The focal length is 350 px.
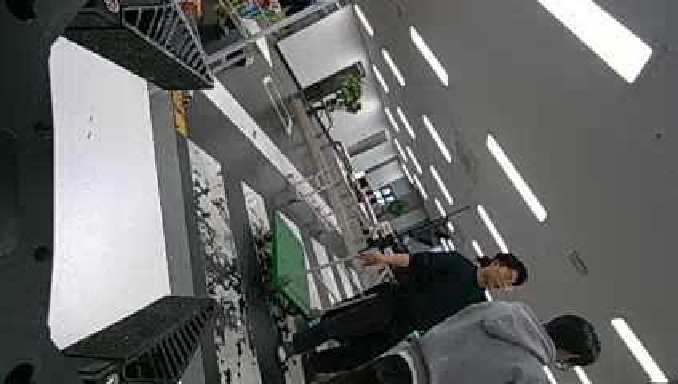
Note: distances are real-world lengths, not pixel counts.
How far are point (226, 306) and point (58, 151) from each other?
1765 millimetres

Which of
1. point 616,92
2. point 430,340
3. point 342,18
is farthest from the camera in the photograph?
point 342,18

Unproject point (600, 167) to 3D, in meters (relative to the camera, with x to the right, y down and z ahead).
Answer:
(1.971, -0.180, 2.652)

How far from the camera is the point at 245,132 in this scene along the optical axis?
12.573 ft

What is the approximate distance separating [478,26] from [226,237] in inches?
127.35

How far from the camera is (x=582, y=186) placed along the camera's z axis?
3.01 meters

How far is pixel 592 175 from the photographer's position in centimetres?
280.4

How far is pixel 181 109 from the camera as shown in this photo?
8.572ft

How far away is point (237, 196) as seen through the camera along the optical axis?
9.541ft

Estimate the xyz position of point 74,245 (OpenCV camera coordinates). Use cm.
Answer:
(-33.7, 6.9, 42.9)

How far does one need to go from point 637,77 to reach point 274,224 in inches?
107.95

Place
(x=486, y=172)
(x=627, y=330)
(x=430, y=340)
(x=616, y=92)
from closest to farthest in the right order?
(x=430, y=340) < (x=616, y=92) < (x=627, y=330) < (x=486, y=172)

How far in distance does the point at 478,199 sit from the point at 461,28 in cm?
321.4

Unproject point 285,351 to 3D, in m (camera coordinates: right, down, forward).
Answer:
(-0.423, 1.152, 2.480)

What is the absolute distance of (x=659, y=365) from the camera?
3.04 meters

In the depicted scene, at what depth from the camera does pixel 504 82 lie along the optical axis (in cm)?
356.7

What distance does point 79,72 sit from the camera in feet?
1.90

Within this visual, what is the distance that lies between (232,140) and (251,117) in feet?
3.35

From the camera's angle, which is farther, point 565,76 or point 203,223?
point 565,76

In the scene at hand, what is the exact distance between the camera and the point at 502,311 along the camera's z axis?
4.994ft

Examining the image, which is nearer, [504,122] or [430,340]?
[430,340]

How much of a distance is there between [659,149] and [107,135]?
8.902ft

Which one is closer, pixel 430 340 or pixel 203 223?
pixel 430 340
